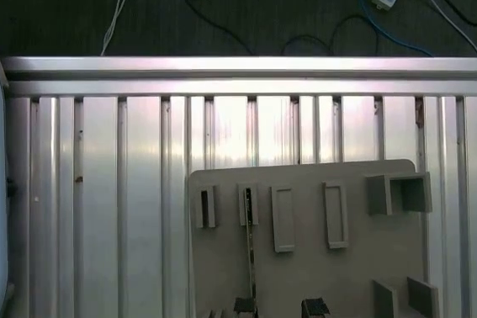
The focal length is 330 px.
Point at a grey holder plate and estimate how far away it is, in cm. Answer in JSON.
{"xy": [325, 243], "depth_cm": 29.9}
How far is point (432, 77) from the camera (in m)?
0.32
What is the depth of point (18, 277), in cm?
29.5
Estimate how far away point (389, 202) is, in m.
0.27
